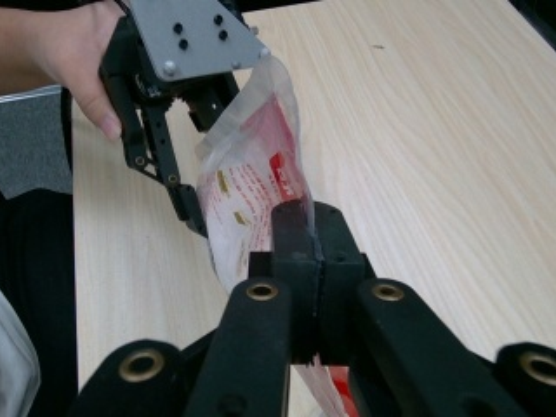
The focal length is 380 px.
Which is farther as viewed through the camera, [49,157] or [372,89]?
[49,157]

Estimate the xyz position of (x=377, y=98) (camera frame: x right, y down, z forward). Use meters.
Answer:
(0.115, -0.128, 0.438)

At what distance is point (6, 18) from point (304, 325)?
31.3cm

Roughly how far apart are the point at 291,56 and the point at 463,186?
0.831 ft

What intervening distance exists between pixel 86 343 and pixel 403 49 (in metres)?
0.48

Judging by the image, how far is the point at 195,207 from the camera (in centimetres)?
24.1

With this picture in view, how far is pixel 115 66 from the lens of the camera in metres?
0.21

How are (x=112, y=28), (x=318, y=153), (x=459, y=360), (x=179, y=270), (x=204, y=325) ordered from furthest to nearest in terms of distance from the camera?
(x=318, y=153) > (x=179, y=270) > (x=204, y=325) > (x=112, y=28) > (x=459, y=360)

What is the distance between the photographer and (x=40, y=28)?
0.818 feet

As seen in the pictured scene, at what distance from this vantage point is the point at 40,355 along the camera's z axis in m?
0.37

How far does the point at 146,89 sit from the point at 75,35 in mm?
67

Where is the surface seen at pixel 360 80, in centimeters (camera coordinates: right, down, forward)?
(9.8, -15.2, 45.1)

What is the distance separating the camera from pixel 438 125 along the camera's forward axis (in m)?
0.42

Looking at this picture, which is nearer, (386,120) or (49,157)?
(386,120)

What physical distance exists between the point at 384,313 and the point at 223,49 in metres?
0.16

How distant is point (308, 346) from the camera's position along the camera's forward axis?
3.27 inches

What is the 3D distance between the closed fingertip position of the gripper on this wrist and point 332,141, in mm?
309

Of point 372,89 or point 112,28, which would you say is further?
point 372,89

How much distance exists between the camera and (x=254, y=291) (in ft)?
0.24

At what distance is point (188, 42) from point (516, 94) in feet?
1.39

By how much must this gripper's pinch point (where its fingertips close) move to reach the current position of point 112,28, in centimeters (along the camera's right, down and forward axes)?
(-10.8, -11.7, 11.5)

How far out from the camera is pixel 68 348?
0.38 m

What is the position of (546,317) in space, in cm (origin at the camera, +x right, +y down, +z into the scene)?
(22.8, 9.3, 32.4)

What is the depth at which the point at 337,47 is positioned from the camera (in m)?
0.48

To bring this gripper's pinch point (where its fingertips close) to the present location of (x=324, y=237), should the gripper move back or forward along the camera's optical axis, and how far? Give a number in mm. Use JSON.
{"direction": "back", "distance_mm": 25}

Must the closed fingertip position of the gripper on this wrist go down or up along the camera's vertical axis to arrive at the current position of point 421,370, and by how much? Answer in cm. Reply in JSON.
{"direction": "down", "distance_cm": 1.6}

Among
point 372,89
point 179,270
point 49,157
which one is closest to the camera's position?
point 179,270
